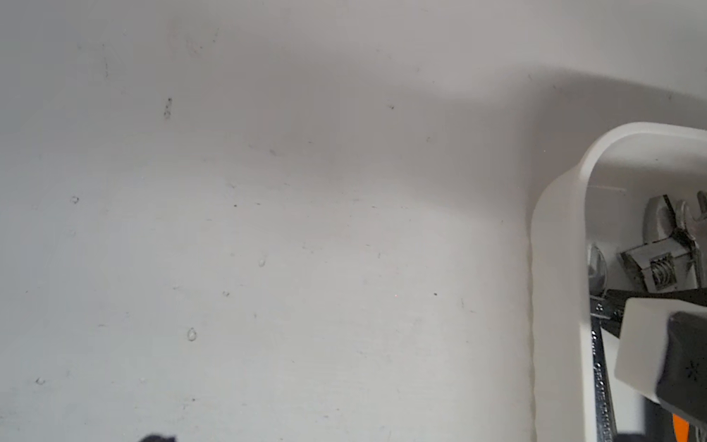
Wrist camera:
Seen from the camera, the spot at pixel (x=149, y=165) lies at a depth of 0.26 m.
The camera's distance to the spot at pixel (x=341, y=261) comes out to 0.26 m.
The camera is separated from the spot at pixel (x=487, y=0) by 0.31 m.
From the viewpoint of this photo, the spot at pixel (x=141, y=419) is 0.24 m away.
